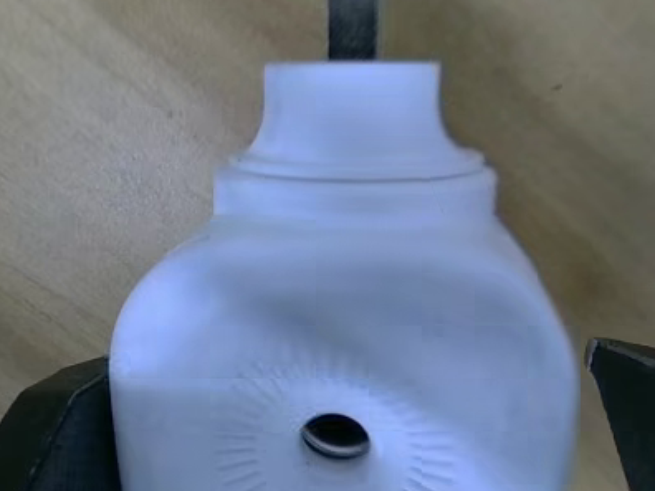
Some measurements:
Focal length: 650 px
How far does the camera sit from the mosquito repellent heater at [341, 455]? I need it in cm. 7.9cm
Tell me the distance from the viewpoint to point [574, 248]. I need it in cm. 10.5cm
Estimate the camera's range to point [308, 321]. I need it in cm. 7.3cm
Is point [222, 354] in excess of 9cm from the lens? no
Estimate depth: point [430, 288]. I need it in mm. 71mm
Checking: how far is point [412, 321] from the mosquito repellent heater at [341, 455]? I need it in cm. 2.1cm
